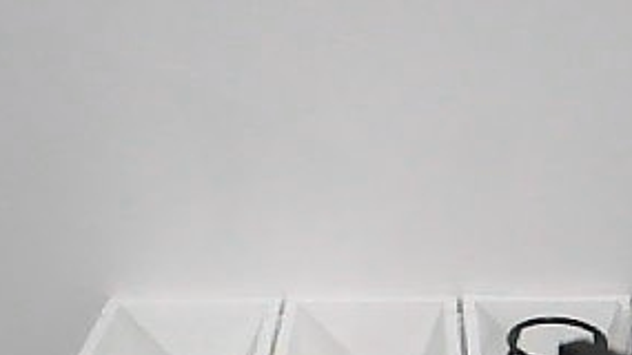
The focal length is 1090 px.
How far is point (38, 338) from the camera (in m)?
0.997
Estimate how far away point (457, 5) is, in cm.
88.7
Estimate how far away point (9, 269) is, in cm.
97.5
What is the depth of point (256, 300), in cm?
97.9
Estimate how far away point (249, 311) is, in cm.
97.4
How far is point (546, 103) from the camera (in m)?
0.920
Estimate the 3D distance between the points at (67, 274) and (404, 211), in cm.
30.6
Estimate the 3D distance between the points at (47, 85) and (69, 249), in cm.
14.5
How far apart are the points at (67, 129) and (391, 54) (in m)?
0.281
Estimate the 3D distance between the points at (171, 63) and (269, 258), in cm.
18.5
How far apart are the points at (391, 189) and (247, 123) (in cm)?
13.4
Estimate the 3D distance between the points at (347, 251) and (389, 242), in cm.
3.9
